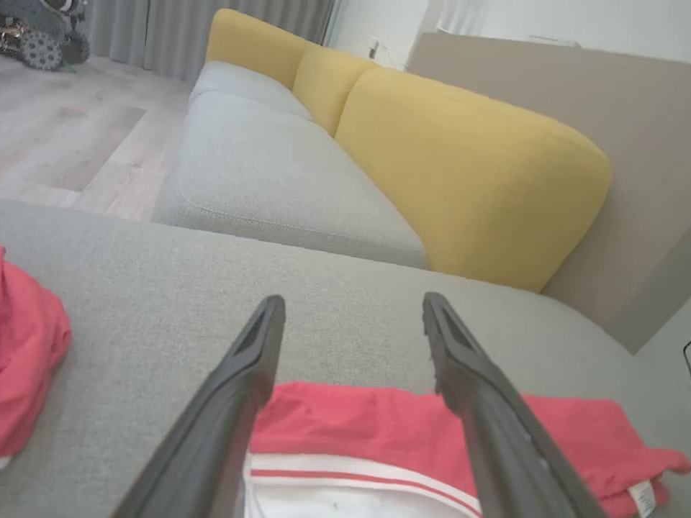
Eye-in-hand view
Query: Quick one: depth of pixel (31, 272) (cm)?
Result: 29.9 centimetres.
Query: Say which is more distant from the camera: pixel (661, 332) or pixel (627, 473).
Result: Pixel (661, 332) is the farther one.
Query: farther from camera: pixel (34, 59) than pixel (141, 393)?
Result: yes
Query: Tell me if pixel (247, 221) is beyond 30 centimetres from the camera.
Result: yes
Query: How far does the camera sit from pixel (346, 226) (cm)?
Result: I'd estimate 72.3 centimetres.
